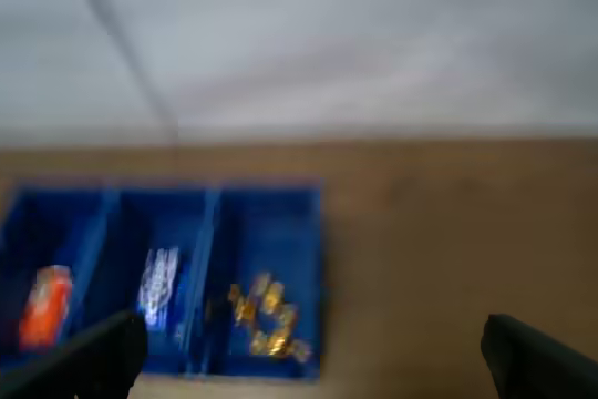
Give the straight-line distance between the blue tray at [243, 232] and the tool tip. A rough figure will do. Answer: 30 cm
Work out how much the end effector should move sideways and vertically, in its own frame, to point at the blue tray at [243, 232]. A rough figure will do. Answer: left 9 cm; down 14 cm
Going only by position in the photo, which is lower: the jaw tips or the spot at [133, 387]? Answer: the spot at [133, 387]
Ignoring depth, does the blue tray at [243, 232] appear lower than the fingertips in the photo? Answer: no
